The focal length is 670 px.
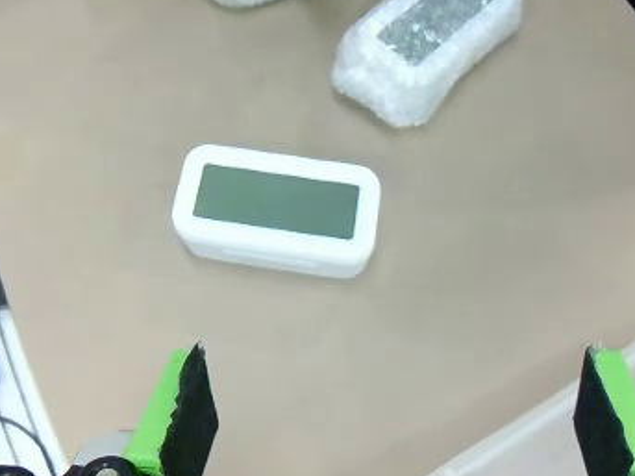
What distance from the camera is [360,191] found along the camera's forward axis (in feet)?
1.48

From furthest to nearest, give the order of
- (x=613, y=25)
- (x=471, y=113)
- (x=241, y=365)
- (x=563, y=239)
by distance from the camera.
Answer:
(x=613, y=25)
(x=471, y=113)
(x=563, y=239)
(x=241, y=365)

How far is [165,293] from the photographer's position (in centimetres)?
47.3

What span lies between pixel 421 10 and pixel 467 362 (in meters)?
0.27

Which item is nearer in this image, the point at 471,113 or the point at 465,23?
the point at 465,23

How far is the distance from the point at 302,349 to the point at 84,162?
8.75 inches

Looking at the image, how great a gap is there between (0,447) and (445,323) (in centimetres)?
42.2

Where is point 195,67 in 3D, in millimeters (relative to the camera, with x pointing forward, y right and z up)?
(533, -101, 138)

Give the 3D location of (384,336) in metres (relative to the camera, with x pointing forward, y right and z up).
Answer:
(0.466, 0.046, -0.069)

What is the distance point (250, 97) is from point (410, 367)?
242 millimetres

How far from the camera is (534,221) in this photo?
1.625 ft

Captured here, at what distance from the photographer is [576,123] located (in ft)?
1.72

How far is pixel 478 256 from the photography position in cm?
48.5

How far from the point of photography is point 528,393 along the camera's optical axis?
1.485 ft

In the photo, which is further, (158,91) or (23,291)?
(158,91)

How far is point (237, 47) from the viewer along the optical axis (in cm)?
54.0

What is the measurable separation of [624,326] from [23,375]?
0.53 m

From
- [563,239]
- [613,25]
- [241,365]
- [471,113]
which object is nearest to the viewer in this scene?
[241,365]

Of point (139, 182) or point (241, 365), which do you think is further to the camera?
point (139, 182)

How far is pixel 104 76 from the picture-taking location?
1.734 feet

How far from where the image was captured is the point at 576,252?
487mm

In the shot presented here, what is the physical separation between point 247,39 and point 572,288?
32.8cm

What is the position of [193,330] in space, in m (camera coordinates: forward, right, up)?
(0.465, -0.087, -0.065)
